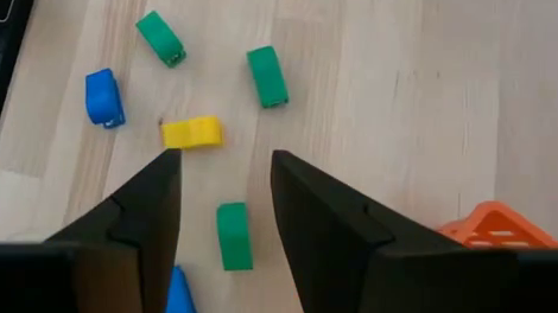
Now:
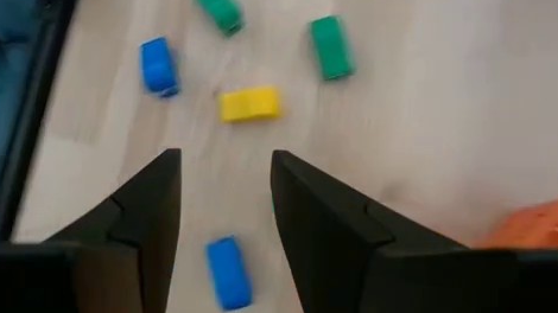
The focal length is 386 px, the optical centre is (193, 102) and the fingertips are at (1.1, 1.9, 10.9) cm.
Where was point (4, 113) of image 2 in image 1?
out of view
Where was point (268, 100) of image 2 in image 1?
[211, 128]
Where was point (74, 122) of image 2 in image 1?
[20, 155]
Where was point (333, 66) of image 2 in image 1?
[269, 95]
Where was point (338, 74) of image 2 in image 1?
[275, 102]
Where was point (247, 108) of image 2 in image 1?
[190, 137]
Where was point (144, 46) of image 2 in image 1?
[88, 78]
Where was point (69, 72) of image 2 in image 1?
[15, 104]
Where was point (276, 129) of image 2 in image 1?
[218, 157]
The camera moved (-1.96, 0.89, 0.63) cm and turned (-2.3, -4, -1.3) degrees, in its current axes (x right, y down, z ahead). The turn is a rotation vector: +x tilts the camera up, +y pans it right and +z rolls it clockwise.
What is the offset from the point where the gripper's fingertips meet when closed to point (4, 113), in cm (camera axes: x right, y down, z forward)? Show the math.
In image 1: out of view, so can't triangulate
Depth by eye ≈ 29.9 cm
Right of the camera ≈ -14.8 cm
Down from the camera ≈ 0.8 cm
Offset = (right, down, depth) - fingertips = (-14.8, 0.8, 29.9) - (1.1, 1.9, 10.9) = (-15.9, -1.1, 19.0) cm
If I closed now, would that point be between the fingertips? no
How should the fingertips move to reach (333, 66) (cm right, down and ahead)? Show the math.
In image 1: (269, 95)
Lens distortion: small
With the camera's turn undone = (269, 95) rotated by (2.3, 4, 1.3) degrees = (298, 81)
Disparity in x = 298 - 333 = -35 px
Pixels from centre = 298 - 193 = 105 px
Depth = (focal length × move right - pixels from centre × move ahead) / disparity = (386 × (-1.96) - 105 × 0.63) / (-35) = (-756.56 - 66.15) / (-35) = -822.71 / (-35) = 23.5 cm
Right of the camera = (x - centre x) × depth / focal length = (333 - 193) × 23.5 / 386 = 8.5 cm
Down from the camera = (y - centre y) × depth / focal length = (66 - 102) × 23.5 / 386 = -2.2 cm
Offset = (right, down, depth) - fingertips = (8.5, -2.2, 23.5) - (1.1, 1.9, 10.9) = (7.4, -4.1, 12.6) cm
If I closed now, would that point be between the fingertips? no
